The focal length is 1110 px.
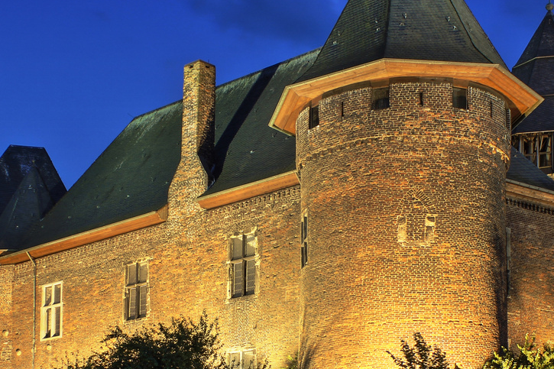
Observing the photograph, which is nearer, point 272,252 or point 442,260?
point 442,260

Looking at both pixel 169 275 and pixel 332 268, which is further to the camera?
pixel 169 275

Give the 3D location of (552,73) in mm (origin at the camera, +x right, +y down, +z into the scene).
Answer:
(9079, -3642, 37257)

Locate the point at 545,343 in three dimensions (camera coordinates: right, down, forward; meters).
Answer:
(6.24, 3.69, 25.81)

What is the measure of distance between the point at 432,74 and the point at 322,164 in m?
2.91

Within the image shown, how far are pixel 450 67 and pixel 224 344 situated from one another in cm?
881

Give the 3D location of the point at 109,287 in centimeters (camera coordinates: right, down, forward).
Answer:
(-470, 289, 3098)

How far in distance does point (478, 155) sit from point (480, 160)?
114 mm

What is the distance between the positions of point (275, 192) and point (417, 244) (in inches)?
214

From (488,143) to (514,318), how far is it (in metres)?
5.02

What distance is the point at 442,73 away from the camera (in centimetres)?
2256

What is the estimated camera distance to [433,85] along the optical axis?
2265 cm

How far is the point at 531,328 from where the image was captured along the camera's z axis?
26.2 metres

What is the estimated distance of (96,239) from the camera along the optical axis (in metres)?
31.9

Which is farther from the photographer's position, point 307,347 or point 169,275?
point 169,275

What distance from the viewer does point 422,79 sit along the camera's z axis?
2266 cm

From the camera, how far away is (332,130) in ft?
75.9

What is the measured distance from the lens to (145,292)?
98.1 ft

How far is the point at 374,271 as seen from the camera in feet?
71.2

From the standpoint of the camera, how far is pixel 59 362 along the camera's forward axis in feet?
104

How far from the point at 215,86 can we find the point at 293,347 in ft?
31.4
